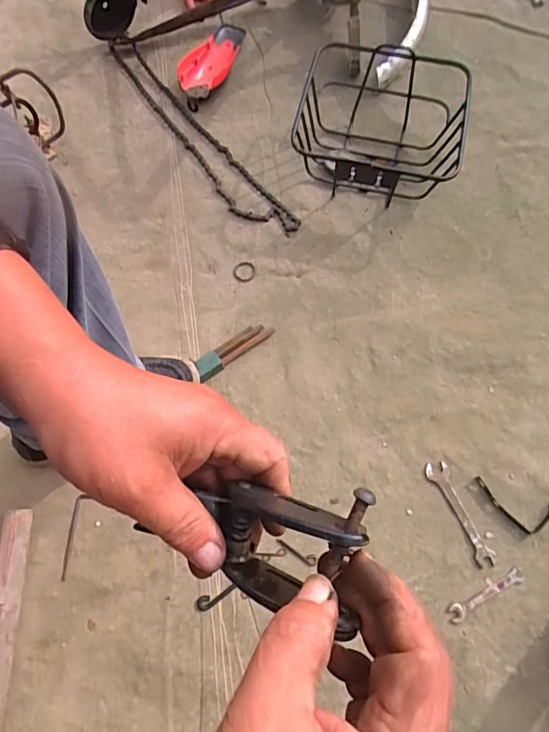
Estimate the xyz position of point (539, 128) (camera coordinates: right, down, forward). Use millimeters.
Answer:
(470, -423, 825)

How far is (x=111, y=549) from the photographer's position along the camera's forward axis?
0.636 metres

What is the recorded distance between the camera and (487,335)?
0.720m

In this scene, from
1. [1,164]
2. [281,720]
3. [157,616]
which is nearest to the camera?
[281,720]

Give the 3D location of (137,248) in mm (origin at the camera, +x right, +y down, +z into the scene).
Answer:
(-230, -197, 781)

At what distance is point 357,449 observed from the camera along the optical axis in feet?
2.249

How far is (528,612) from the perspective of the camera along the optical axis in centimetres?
61.1

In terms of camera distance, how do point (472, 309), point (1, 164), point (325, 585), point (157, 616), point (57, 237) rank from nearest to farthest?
point (325, 585) < point (1, 164) < point (57, 237) < point (157, 616) < point (472, 309)

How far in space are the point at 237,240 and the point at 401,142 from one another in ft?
1.118

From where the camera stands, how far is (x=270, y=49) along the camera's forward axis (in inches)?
34.46

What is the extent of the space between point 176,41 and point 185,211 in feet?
1.249

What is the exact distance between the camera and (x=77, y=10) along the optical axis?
933 millimetres

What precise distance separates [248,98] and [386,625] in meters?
0.898

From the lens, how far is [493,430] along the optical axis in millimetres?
682

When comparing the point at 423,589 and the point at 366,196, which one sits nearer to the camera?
the point at 423,589

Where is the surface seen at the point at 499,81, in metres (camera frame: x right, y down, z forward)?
(0.408, -0.515, 0.840)

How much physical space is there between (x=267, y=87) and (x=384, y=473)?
2.321ft

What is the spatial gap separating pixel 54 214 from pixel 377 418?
50.7 cm

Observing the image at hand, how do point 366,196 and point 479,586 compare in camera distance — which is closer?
point 479,586

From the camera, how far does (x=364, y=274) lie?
29.78 inches

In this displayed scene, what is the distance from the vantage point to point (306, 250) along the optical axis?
0.766 meters

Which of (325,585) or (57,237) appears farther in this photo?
(57,237)

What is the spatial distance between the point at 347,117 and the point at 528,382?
571 mm
